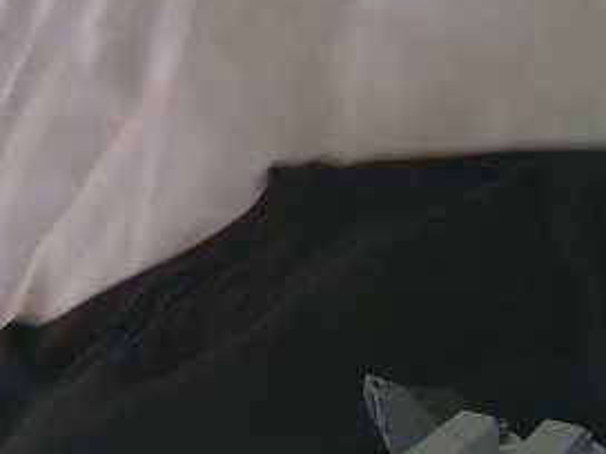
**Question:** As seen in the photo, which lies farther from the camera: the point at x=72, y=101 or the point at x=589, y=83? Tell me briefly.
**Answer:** The point at x=72, y=101 is further away.

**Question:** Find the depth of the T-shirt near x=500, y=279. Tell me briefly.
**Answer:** It's about 28.1 cm away.

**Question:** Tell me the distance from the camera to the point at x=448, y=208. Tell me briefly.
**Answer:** 30.5 cm.

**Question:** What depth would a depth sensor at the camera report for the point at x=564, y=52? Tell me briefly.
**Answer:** Its depth is about 33.2 cm.

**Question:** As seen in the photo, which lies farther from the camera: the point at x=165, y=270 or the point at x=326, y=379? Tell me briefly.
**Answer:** The point at x=165, y=270 is the farther one.

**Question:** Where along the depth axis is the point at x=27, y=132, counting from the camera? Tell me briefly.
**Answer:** I'd say 55.2 cm.

